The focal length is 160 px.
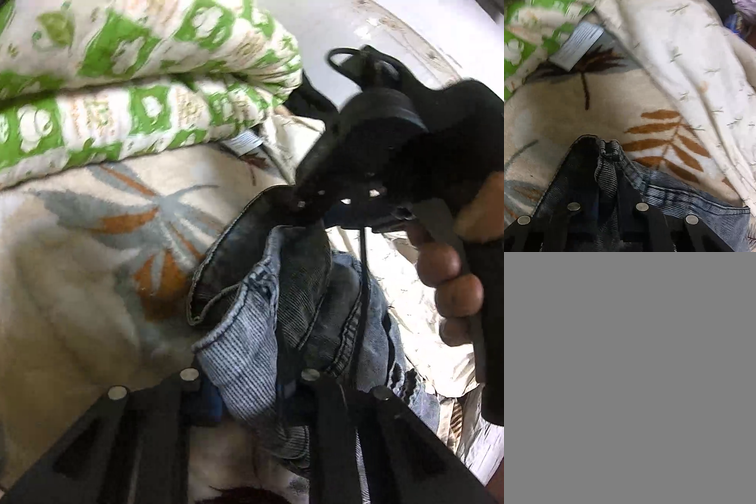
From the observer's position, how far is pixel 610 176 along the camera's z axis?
0.102m

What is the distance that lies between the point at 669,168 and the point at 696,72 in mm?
114

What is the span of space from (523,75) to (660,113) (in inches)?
6.13

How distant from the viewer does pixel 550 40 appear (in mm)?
134

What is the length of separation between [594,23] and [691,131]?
0.179 m

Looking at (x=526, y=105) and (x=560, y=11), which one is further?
(x=526, y=105)

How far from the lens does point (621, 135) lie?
0.167 m

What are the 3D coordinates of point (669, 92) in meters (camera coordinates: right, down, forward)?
(0.048, -0.039, 0.185)

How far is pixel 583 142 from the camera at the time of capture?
0.138 meters

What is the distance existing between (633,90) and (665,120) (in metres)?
0.050

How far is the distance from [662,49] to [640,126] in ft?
0.293

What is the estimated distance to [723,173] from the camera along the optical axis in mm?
202

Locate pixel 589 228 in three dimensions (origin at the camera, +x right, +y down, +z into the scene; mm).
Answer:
(-17, 47, 61)

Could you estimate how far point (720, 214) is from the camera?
0.538ft

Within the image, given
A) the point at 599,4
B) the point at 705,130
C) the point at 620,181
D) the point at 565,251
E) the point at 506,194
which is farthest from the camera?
the point at 705,130

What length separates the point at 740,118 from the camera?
0.633 ft

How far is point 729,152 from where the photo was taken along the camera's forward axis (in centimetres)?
19.7

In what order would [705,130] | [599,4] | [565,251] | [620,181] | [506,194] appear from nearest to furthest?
[565,251] < [620,181] < [506,194] < [599,4] < [705,130]

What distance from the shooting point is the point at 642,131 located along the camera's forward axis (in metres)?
0.175

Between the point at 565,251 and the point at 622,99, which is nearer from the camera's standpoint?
the point at 565,251

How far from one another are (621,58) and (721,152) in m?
0.181

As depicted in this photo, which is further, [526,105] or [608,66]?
[608,66]

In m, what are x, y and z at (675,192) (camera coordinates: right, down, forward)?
(0.049, 0.066, 0.150)
